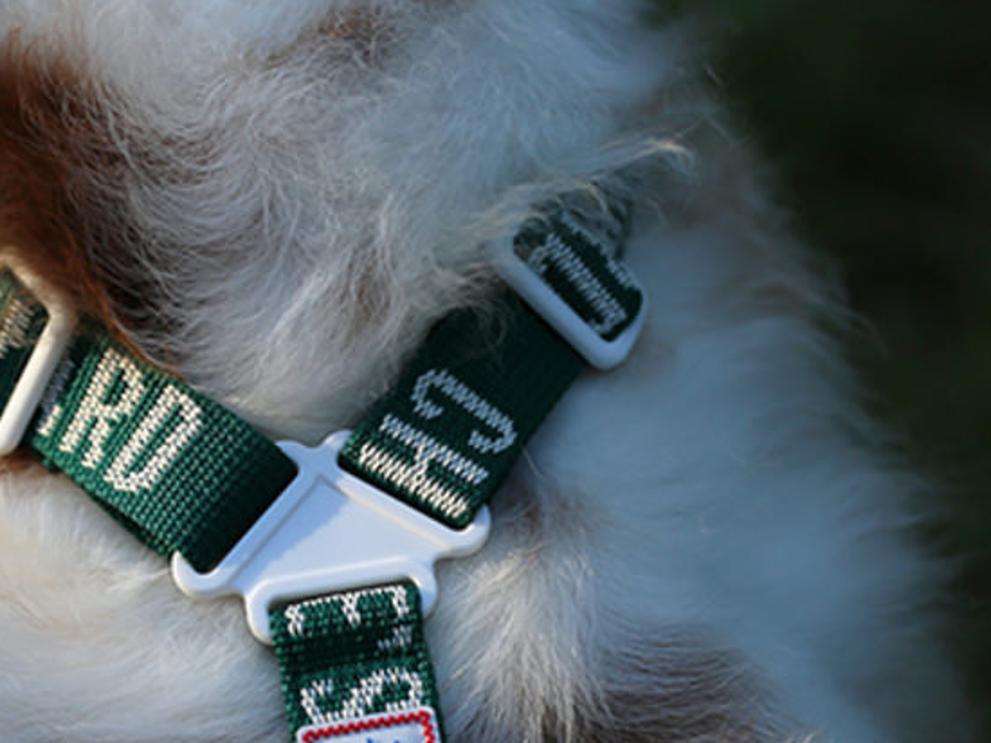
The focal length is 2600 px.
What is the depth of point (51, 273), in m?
0.443
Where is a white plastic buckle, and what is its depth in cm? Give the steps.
Position in the image: (328, 541)
Edges: (173, 570), (487, 513)
Size in the image = sqrt((487 - 173)^2 + (570 - 513)^2) = 319 px
True size ≈ 5.2 cm
Depth = focal length * true size / size in the image = 2600 * 5.2 / 319 = 42.4 cm
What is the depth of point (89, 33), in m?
0.449
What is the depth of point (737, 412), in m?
0.467
